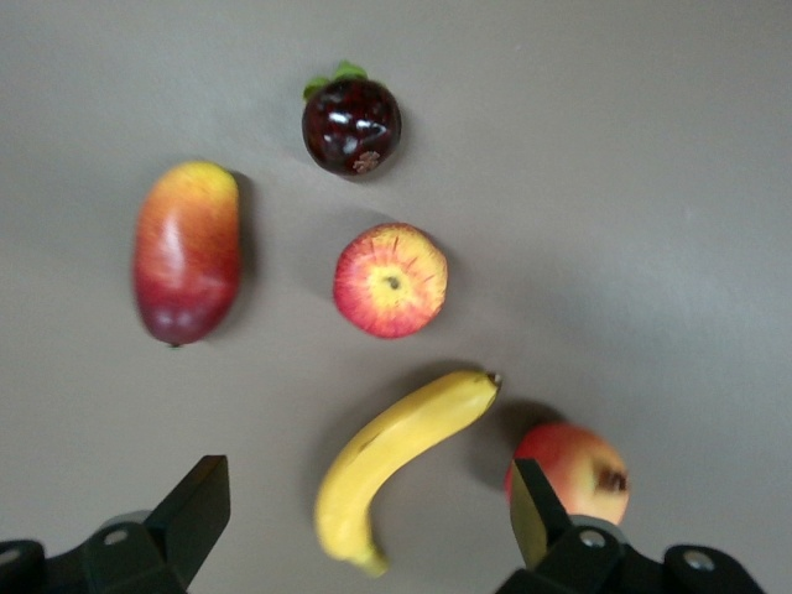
1. Which sideways nudge to the mango-like fruit at (188, 256) is the risky one with the apple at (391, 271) nearby, right or left from the camera's view?
Right
2. As a shutter curtain closes across the frame starting from the left, which is hidden last, the dark fruit at (350, 116) or the mango-like fruit at (188, 256)?
The dark fruit
3. In the camera's view, shifting the gripper which way, left or right, would narrow the sideways gap to the banana?
Right
4. Which answer, right or left, is the mistaken side of the gripper where the banana sits in the camera view?
Left
